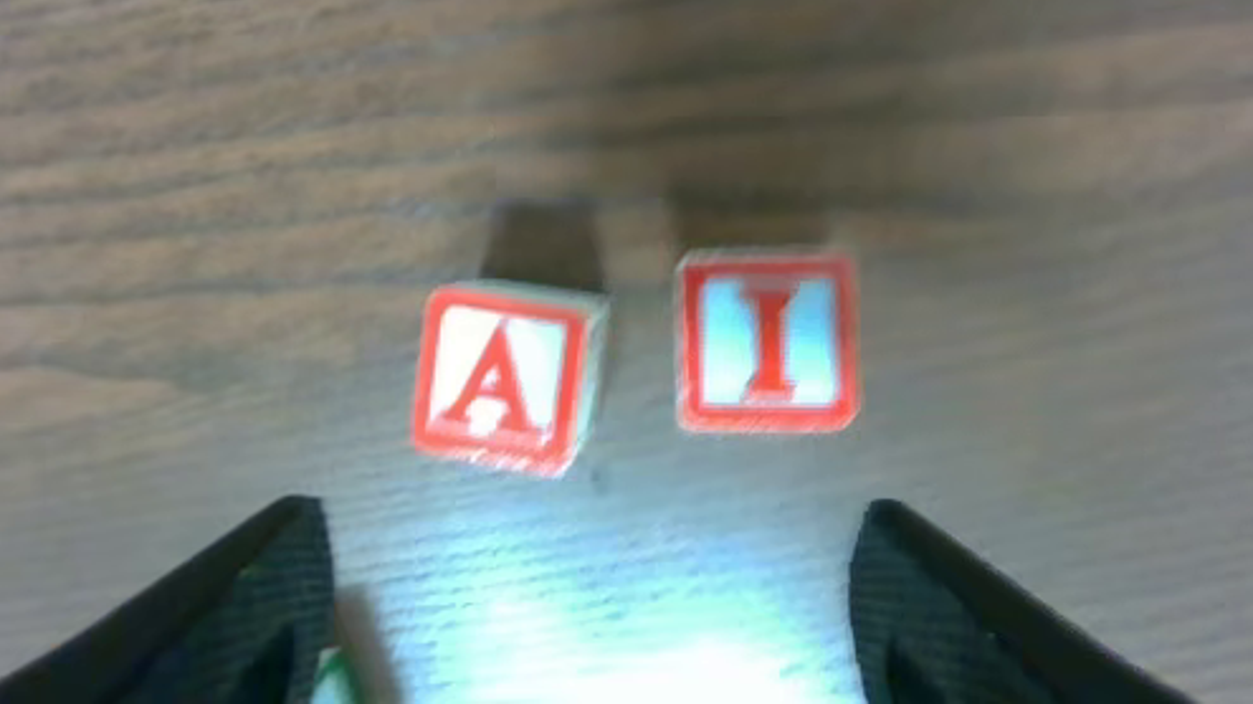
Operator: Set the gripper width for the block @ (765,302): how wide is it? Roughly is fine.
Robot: 30 mm
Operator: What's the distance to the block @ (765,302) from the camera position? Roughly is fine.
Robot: 142 mm
